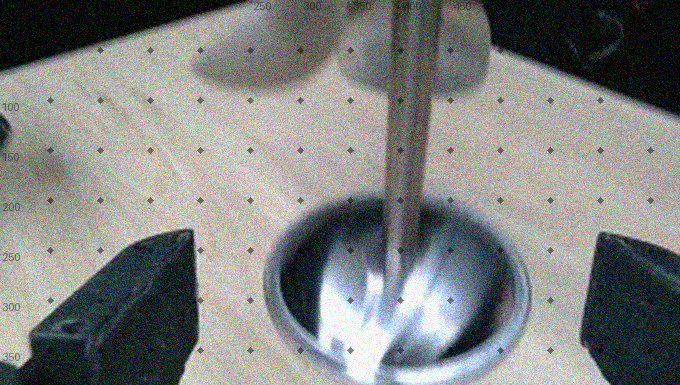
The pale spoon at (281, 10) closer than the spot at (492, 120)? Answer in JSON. {"result": true}
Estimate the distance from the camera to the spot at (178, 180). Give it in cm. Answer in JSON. {"result_cm": 36.6}
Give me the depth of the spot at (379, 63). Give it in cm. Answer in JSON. {"result_cm": 28.8}
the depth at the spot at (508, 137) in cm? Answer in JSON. {"result_cm": 40.6}
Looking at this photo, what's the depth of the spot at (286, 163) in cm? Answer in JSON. {"result_cm": 38.0}
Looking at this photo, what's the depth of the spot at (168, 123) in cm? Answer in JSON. {"result_cm": 42.6}
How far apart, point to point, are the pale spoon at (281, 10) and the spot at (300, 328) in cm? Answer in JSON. {"result_cm": 15.1}
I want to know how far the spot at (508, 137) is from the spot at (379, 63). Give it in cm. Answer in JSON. {"result_cm": 16.3}
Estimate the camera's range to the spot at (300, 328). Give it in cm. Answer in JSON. {"result_cm": 26.3}
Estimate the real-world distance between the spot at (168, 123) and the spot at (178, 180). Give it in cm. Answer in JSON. {"result_cm": 8.1}
